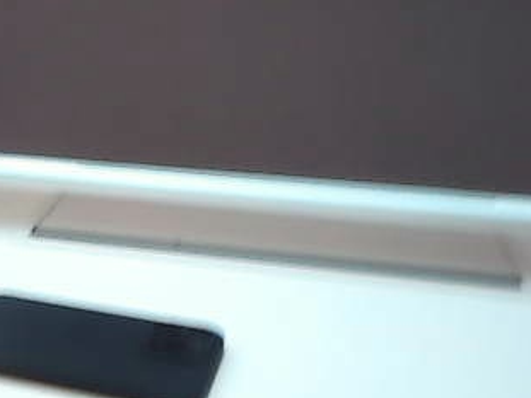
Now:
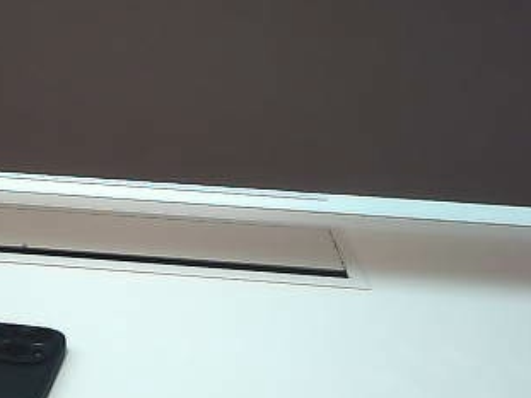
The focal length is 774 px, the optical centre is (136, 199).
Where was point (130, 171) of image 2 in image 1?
[283, 170]
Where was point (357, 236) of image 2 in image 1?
[530, 244]
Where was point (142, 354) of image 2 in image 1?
[303, 357]
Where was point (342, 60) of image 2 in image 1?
[518, 54]
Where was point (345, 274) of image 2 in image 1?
[520, 283]
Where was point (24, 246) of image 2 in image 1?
[182, 244]
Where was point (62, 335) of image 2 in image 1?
[219, 336]
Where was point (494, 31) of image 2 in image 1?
out of view
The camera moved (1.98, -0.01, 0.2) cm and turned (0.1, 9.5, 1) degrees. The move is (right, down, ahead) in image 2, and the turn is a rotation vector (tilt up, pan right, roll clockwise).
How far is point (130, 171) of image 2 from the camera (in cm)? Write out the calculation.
Match in image 1: (283, 170)
Lens distortion: small
Corrected for the turn = (283, 170) rotated by (-0.1, -9.5, -1) degrees = (152, 170)
Disparity in x = 152 − 130 = 22 px
Pixels from centre = 152 − 136 = 16 px
Depth = (focal length × move right − pixels from centre × move ahead) / disparity = (774 × 1.98 − 16 × 0.2) / 22 = (1532.52 − 3.2) / 22 = 1529.32 / 22 = 69.5 cm
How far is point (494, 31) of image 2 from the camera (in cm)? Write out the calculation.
Match in image 1: out of view, so can't triangulate
Estimated depth ≈ 64.1 cm
